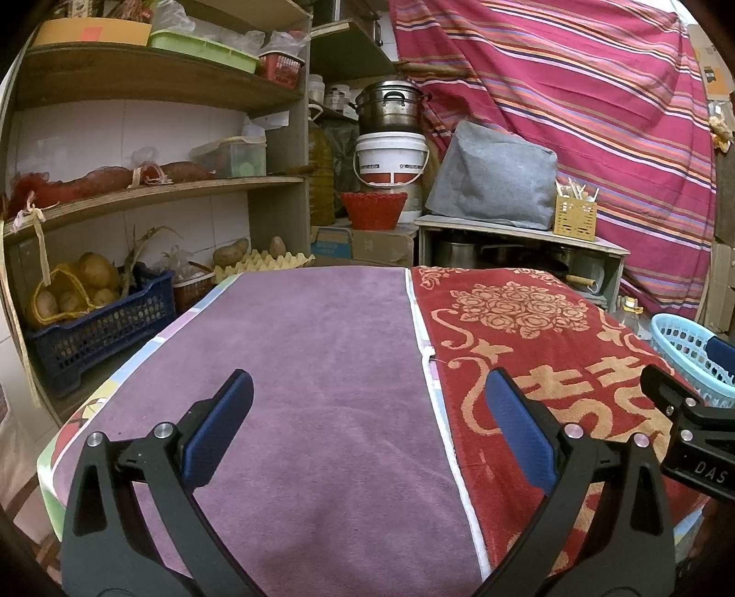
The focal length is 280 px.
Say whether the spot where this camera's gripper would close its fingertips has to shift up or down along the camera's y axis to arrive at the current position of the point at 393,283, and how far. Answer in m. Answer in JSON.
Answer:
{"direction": "up", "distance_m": 0.051}

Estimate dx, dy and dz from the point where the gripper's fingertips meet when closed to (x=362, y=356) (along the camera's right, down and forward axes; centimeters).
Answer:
(-0.5, 3.2, 16.4)

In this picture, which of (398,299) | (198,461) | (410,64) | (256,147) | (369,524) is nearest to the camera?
(198,461)

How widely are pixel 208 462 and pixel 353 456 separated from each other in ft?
0.43

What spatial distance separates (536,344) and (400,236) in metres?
0.57

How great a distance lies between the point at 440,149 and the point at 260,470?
1.33 m

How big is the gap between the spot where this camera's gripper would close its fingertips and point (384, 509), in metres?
0.10

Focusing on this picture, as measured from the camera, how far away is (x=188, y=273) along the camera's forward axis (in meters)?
0.55

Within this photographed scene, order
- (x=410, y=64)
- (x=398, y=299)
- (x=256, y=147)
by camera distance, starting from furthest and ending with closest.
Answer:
(x=410, y=64) → (x=256, y=147) → (x=398, y=299)

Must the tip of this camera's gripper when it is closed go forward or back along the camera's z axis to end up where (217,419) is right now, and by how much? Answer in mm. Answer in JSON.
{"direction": "back", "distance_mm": 54}

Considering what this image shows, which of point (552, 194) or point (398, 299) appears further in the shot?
point (552, 194)

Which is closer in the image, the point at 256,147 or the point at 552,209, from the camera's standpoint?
the point at 256,147

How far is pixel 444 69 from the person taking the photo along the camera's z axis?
96.8 cm

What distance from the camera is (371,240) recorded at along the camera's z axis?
33.49 inches

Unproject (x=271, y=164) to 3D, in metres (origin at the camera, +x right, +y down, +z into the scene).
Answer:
(-0.323, -0.429, 0.848)

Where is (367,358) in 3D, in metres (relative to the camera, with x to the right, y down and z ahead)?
(0.000, 0.069, 0.290)

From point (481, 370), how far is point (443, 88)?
4.176 ft

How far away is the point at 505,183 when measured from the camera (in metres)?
0.82

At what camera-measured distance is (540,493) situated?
0.12 metres

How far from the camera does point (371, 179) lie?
3.455ft

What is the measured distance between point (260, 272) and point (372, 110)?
2.637 ft

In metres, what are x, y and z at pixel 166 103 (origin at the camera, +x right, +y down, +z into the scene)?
(-0.566, -0.532, 0.510)

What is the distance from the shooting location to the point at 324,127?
106.8 centimetres

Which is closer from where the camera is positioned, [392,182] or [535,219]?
[535,219]

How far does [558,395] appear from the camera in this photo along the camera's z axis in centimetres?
20.7

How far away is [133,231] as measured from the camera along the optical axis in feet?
1.75
